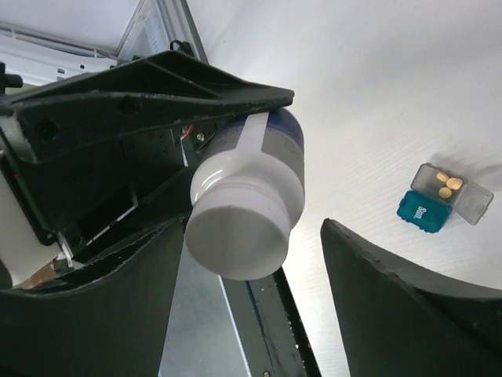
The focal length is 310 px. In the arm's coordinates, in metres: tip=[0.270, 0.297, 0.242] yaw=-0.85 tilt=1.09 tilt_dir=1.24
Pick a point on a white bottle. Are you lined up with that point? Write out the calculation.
White bottle: pixel (248, 190)
Spot straight below the gripper: (400, 205)
Gap right in the picture ≈ 0.029 m (as if seen from straight overhead; perspective puts the point's pixel left of the landing spot)
Gap up in the picture ≈ 0.017 m
Picture right, in the arm's axes = (cos(yaw), sin(yaw)) = (cos(-0.85), sin(-0.85)) = (0.660, -0.751)
Picture up, in the arm's axes = (-sin(yaw), cos(yaw)) = (0.751, 0.660)
Move = gap right × picture right + gap up × picture up = 0.029 × (0.660, -0.751) + 0.017 × (0.751, 0.660) = (0.032, -0.011) m
Goal = tip + move = (0.270, 0.297) + (0.032, -0.011) = (0.302, 0.286) m
Distance to move = √(0.032² + (-0.011)²) = 0.034 m
Lined up (within 0.02 m)? 0.034 ≥ 0.02, so no
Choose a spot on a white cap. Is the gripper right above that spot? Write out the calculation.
White cap: pixel (238, 231)
Spot straight below the gripper: (400, 205)
Gap right in the picture ≈ 0.025 m (as if seen from straight overhead; perspective puts the point's pixel left of the landing spot)
Gap up in the picture ≈ 0.002 m
Picture right, in the arm's axes = (cos(yaw), sin(yaw)) = (cos(-0.85), sin(-0.85)) = (0.660, -0.751)
Picture up, in the arm's axes = (-sin(yaw), cos(yaw)) = (0.751, 0.660)
Move = gap right × picture right + gap up × picture up = 0.025 × (0.660, -0.751) + 0.002 × (0.751, 0.660) = (0.018, -0.017) m
Goal = tip + move = (0.270, 0.297) + (0.018, -0.017) = (0.288, 0.280) m
Distance to move = √(0.018² + (-0.017)²) = 0.025 m
Lined up (within 0.02 m)? 0.025 ≥ 0.02, so no
